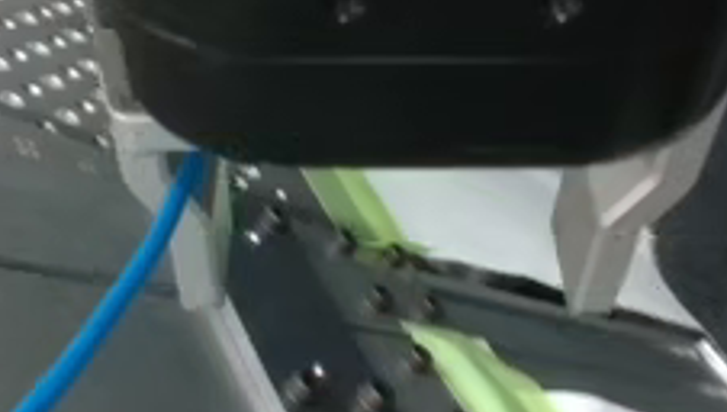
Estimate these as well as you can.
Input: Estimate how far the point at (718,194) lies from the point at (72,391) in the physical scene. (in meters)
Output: Approx. 0.556 meters
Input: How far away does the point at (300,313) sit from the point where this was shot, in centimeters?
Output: Approx. 31.1 centimeters
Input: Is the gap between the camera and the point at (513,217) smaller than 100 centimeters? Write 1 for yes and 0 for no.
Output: 1
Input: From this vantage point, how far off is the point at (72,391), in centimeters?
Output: Approx. 22.6 centimeters
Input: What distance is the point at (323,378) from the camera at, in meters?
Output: Approx. 0.289 meters
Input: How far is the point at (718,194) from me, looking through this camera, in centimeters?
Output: Approx. 68.4 centimeters
